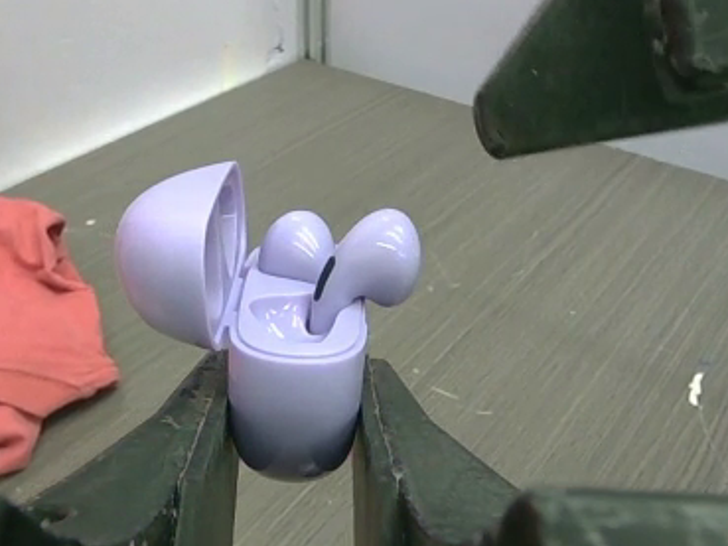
What's the z-distance of the spot at column 659, row 125 from the camera, in m? Tell me briefly.
=> About 0.147 m.
Tell me the distance from the camera to the spot at column 385, row 487. (Unit: m) Tell me briefly.
=> Estimated at 0.085 m.
distance from camera to the spot at column 393, row 483, in m? Tell me briefly.
=> I'd say 0.085 m.
